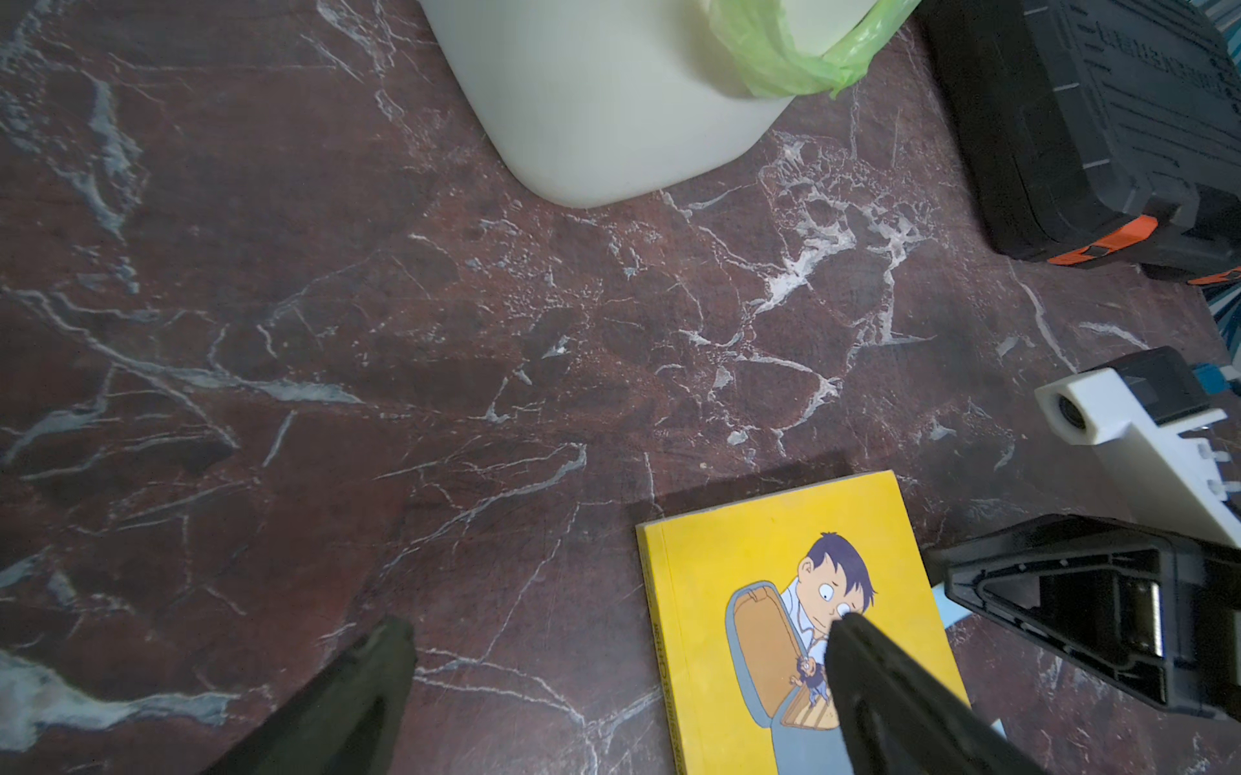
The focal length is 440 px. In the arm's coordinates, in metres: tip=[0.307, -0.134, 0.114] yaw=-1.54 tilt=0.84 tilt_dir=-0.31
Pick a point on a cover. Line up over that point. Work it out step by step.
Cover: pixel (793, 603)
Spot straight below the gripper: (535, 583)
Error right in the image ≈ 0.118 m
Error up in the image ≈ -0.010 m
Image right, in the arm's axes = (cos(yaw), sin(yaw)) = (cos(-1.54), sin(-1.54)) = (0.031, -1.000)
Image up, in the arm's axes = (-sin(yaw), cos(yaw)) = (1.000, 0.031)
Move = error right × image right + error up × image up = 0.118 × (0.031, -1.000) + (-0.010) × (1.000, 0.031) = (-0.006, -0.118) m
Target = tip + move = (0.307, -0.134) + (-0.006, -0.118) = (0.301, -0.252) m
Length of the move = √((-0.006)² + (-0.118)²) = 0.118 m
Lined up to begin with (within 0.02 m)? 0.118 ≥ 0.02, so no
